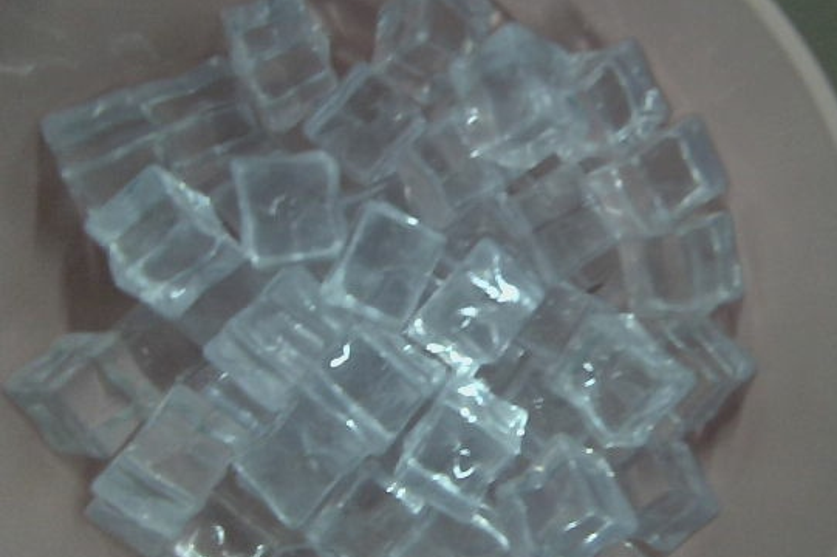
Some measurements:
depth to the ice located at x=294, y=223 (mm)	163
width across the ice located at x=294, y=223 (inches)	0.9
